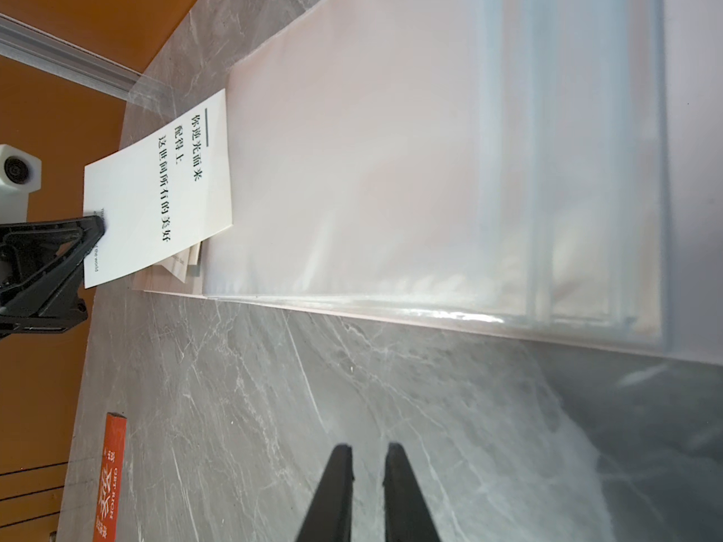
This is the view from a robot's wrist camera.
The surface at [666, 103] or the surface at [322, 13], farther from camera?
surface at [322, 13]
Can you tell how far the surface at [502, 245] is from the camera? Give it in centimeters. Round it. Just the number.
11
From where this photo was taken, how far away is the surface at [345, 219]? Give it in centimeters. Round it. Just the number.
16
